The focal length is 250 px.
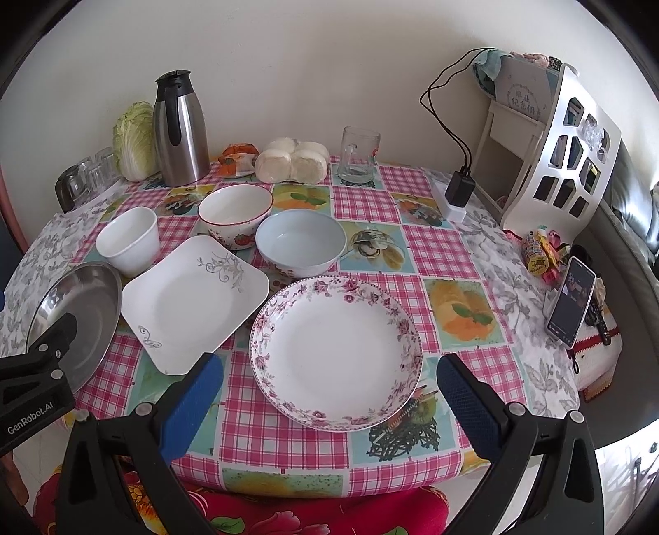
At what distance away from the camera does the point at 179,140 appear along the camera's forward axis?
1.242 ft

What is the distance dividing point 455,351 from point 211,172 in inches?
24.77

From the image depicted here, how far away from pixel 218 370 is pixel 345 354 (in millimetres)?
190

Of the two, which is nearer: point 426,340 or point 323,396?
point 323,396

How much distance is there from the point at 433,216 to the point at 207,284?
43.9 centimetres

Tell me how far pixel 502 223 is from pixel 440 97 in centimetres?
38.8

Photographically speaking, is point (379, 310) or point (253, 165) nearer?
point (379, 310)

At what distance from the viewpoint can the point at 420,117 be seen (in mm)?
566

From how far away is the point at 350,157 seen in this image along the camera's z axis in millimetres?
473

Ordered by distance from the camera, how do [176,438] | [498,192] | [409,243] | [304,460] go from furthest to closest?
[498,192] → [409,243] → [304,460] → [176,438]

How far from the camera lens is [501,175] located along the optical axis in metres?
0.65

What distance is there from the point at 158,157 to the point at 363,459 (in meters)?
0.67

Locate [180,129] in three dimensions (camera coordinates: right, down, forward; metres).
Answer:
(-0.290, -0.302, 0.365)

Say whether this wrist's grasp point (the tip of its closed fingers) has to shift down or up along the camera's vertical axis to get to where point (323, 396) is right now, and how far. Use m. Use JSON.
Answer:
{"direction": "down", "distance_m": 0.078}

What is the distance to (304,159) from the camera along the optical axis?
459 mm

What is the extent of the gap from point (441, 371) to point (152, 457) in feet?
0.37

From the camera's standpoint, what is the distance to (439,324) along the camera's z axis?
311 millimetres

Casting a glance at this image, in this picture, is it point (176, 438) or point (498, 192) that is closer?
point (176, 438)

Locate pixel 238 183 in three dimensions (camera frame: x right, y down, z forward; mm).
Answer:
(-194, -217, 494)

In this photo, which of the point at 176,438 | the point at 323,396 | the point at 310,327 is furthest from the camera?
the point at 310,327

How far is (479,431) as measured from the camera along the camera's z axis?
64 millimetres

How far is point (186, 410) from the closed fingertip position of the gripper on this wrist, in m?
0.08

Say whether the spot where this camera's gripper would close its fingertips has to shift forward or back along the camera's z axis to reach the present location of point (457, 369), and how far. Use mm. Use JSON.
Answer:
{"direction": "back", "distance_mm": 41}

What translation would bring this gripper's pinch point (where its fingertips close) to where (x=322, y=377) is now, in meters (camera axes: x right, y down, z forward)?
(-0.007, 0.062, 0.122)

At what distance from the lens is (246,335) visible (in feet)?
0.91

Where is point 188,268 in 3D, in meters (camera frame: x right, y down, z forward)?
(-0.198, -0.020, 0.319)

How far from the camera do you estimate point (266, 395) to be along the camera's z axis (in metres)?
0.21
